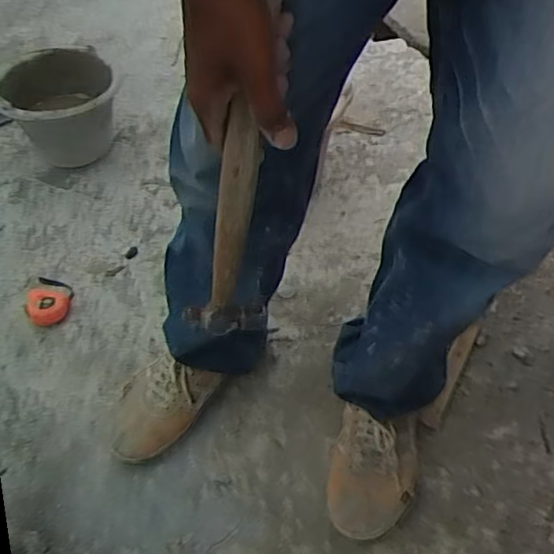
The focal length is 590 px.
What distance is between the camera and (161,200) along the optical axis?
115.7 cm

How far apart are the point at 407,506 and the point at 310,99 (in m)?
0.501

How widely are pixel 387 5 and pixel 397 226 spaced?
19.7 centimetres

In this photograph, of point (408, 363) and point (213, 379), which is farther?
point (213, 379)

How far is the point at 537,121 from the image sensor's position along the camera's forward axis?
41.2 centimetres

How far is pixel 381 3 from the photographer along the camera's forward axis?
474mm

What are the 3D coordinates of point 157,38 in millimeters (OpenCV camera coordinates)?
(-366, -730, 1799)

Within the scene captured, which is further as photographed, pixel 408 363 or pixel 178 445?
pixel 178 445

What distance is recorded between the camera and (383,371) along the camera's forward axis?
622 mm

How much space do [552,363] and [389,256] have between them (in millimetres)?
419

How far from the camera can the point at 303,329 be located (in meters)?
0.931

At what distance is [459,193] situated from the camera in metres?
0.475

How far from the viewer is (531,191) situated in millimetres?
432

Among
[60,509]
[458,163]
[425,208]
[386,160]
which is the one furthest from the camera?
[386,160]

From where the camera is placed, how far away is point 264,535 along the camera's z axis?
0.704m

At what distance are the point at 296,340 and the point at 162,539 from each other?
34.9cm

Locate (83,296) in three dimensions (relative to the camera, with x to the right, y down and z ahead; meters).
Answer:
(-0.302, 0.030, 0.917)

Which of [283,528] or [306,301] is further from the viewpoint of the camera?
[306,301]

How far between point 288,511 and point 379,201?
63.5cm

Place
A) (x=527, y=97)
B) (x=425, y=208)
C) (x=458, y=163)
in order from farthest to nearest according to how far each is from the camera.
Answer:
(x=425, y=208)
(x=458, y=163)
(x=527, y=97)

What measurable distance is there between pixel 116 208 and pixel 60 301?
0.912 feet

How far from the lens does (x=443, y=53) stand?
1.614 ft

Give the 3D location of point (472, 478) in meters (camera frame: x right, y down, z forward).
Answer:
(0.255, 0.262, 0.764)
